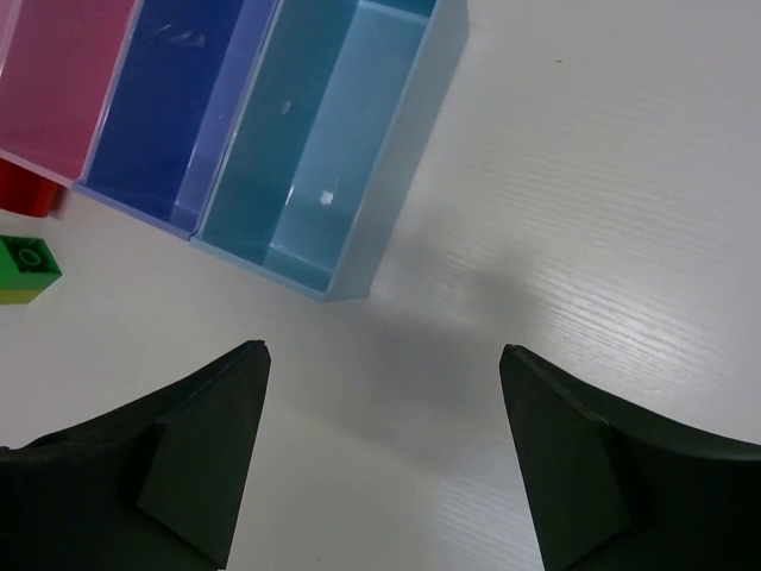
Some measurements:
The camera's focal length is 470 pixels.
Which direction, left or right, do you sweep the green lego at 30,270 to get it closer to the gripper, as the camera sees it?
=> Right.
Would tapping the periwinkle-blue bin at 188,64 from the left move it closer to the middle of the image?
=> Yes.
